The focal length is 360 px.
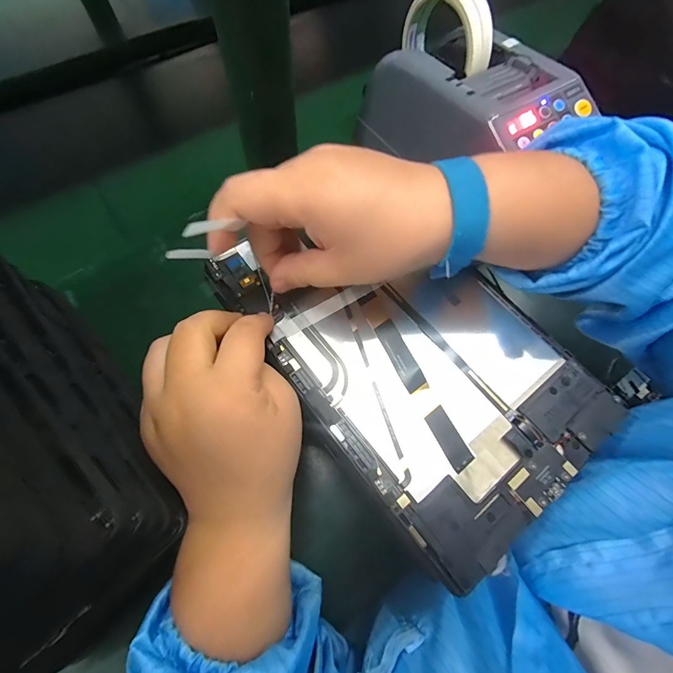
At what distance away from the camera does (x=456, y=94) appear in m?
0.284

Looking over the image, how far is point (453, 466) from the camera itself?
19.5 cm

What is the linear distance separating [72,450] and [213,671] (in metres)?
0.125

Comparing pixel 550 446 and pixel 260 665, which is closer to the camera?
pixel 260 665

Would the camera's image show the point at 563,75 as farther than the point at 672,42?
No

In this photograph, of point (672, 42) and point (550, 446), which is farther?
point (672, 42)

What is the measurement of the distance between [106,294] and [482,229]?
1.214ft

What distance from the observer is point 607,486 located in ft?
0.649

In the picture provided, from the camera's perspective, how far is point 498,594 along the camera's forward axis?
20.5 centimetres

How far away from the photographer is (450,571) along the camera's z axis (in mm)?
173

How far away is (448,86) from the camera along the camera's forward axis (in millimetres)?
288

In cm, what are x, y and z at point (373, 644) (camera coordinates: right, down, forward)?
(2.2, 18.5, 21.7)

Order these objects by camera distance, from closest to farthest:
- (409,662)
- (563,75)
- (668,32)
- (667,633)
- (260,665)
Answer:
(667,633)
(260,665)
(409,662)
(563,75)
(668,32)

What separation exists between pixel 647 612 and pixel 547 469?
0.064m

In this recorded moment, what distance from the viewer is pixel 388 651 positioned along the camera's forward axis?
0.203m

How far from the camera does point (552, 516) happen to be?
20.8 centimetres

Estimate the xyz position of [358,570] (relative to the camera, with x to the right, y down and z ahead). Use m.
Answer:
(0.019, 0.201, 0.310)

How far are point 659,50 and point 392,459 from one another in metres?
0.557

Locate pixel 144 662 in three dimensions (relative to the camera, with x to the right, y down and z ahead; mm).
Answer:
(-90, 153, 170)

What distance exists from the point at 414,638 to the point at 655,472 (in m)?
0.156

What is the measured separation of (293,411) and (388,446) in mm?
56

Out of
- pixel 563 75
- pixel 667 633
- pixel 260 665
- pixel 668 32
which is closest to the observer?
pixel 667 633

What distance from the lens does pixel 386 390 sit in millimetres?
211
